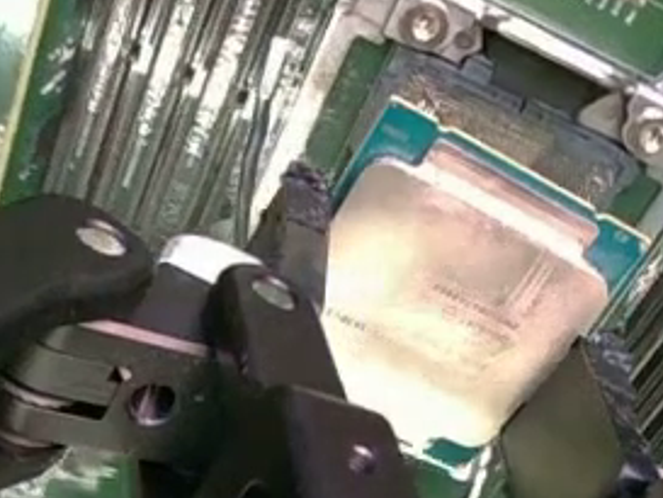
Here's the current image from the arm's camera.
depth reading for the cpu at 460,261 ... 0.14 m.
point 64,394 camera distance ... 0.10 m.
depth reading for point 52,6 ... 0.15 m.
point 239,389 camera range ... 0.10 m.
